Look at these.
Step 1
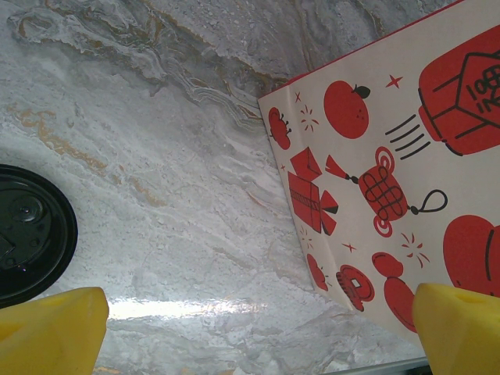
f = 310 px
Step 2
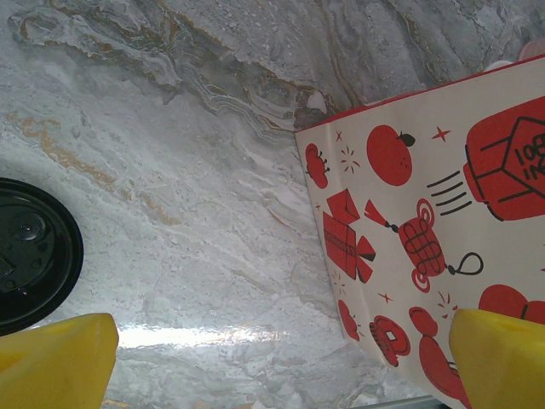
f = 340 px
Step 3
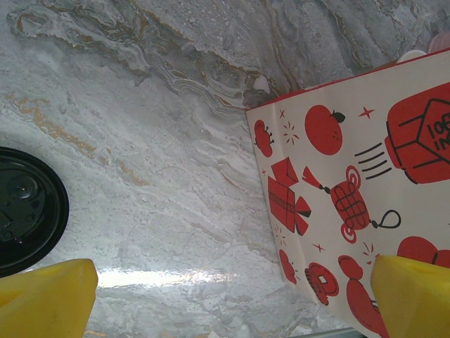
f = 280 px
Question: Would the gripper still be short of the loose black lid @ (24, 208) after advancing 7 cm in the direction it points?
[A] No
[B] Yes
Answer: B

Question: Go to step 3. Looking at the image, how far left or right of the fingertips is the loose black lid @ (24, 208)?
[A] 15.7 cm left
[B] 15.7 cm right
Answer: A

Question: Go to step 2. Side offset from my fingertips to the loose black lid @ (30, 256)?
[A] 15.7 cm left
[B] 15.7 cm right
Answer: A

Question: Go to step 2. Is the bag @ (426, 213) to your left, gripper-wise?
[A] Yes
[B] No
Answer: B

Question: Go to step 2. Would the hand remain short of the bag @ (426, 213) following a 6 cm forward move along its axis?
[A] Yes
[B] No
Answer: A

